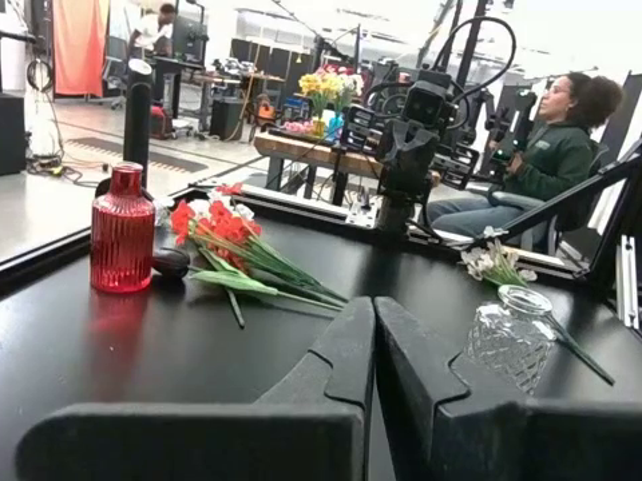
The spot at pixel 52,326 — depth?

0.378 meters.

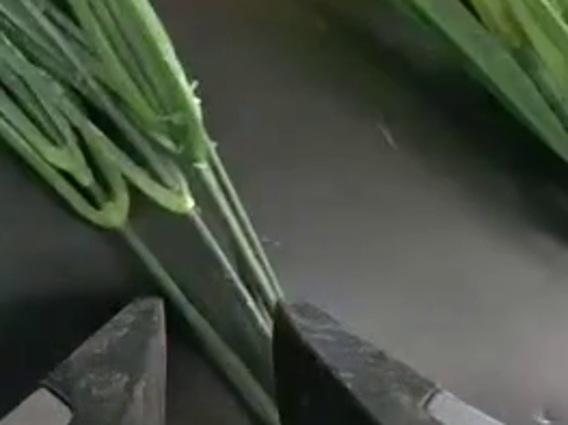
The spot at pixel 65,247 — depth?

0.110 meters.

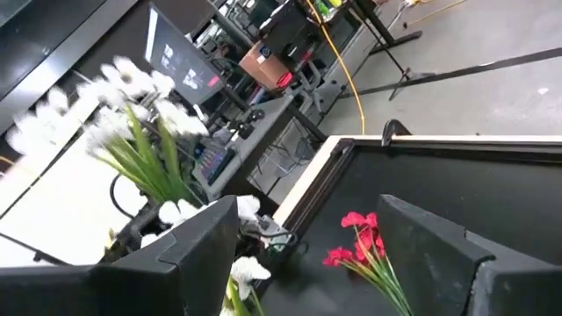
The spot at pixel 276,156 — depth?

3.435 meters.

